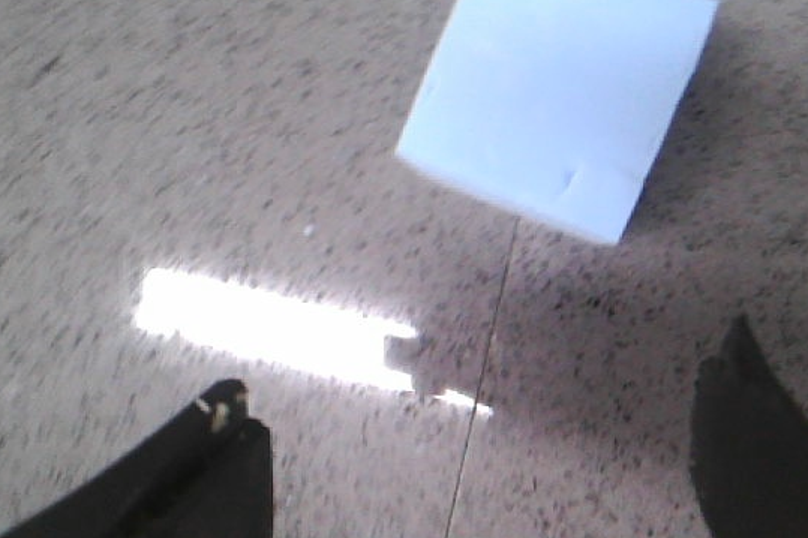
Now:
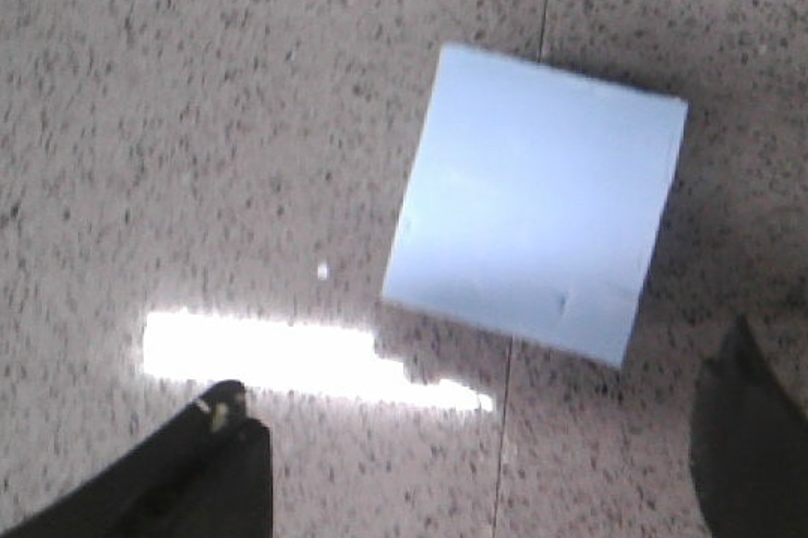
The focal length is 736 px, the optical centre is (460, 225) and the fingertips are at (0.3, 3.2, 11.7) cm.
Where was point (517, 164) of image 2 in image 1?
[545, 38]
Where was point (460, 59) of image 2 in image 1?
out of view
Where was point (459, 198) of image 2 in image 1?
[483, 66]
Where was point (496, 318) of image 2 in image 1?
[501, 185]
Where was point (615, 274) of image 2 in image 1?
[624, 152]
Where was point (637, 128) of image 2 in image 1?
[667, 17]
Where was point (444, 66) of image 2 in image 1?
out of view
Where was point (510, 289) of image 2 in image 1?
[519, 159]
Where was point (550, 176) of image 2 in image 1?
[575, 53]
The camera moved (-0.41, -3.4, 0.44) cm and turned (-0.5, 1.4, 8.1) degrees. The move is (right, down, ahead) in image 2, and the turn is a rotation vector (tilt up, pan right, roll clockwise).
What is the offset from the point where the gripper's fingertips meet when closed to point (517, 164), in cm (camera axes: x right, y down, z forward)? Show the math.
Same point in image 1: (545, 38)
Lens distortion: small
Corrected for the turn = (545, 38) rotated by (0.5, -1.4, -8.1) degrees = (499, 23)
Shift in y = 23 - 164 = -141 px
Pixels from centre = 23 - 225 = -202 px
Depth = (focal length × move down - pixels from centre × move ahead) / shift = (736 × (-3.4) - (-202) × 0.44) / (-141) = (-2502.4 - (-88.88)) / (-141) = -2413.52 / (-141) = 17.1 cm
Right of the camera = (x - centre x) × depth / focal length = (517 - 460) × 17.1 / 736 = 1.3 cm
Down from the camera = (y - centre y) × depth / focal length = (164 - 225) × 17.1 / 736 = -1.4 cm
From the fingertips = (right, down, depth) - fingertips = (1.3, -1.4, 17.1) - (0.3, 3.2, 11.7) = (1.0, -4.6, 5.4) cm
Would closing now pinch that exact spot? no
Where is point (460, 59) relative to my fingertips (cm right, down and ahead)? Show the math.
Same point in image 1: out of view, so can't triangulate
Estimated depth ≈ 17.5 cm
Right of the camera = (x - centre x) × depth / focal length = (460 - 460) × 17.5 / 736 = 0.0 cm
Down from the camera = (y - centre y) × depth / focal length = (59 - 225) × 17.5 / 736 = -3.9 cm
From the fingertips = (right, down, depth) - fingertips = (0.0, -3.9, 17.5) - (0.3, 3.2, 11.7) = (-0.3, -7.1, 5.8) cm
Would closing now pinch that exact spot? no
